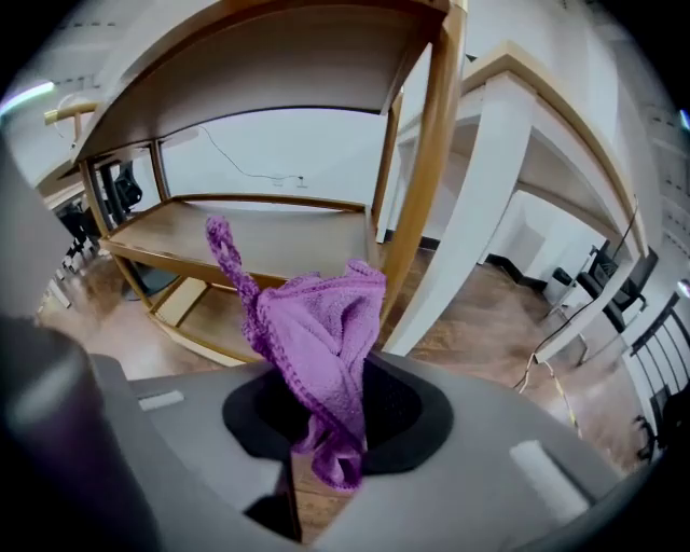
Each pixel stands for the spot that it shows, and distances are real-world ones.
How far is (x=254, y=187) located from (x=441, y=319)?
147.6 cm

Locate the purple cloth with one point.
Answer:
(319, 334)

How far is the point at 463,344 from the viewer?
0.571m

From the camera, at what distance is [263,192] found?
108.4 centimetres

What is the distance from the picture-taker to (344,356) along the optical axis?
0.081 meters

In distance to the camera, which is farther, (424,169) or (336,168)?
(336,168)

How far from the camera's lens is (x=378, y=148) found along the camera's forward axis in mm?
801

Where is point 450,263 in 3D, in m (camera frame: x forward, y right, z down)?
(0.209, 0.150, -0.013)

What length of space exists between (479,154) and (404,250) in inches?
6.55

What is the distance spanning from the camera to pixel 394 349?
359mm

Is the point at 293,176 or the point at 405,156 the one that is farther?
the point at 293,176

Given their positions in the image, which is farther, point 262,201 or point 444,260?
point 262,201

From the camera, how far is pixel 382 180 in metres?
0.280

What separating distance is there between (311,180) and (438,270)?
104.4 centimetres

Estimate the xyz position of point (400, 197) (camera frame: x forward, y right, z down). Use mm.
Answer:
(952, 352, -477)

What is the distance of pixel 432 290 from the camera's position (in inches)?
9.51

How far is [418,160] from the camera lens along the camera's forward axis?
3.21 inches

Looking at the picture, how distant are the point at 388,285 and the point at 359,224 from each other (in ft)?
0.554
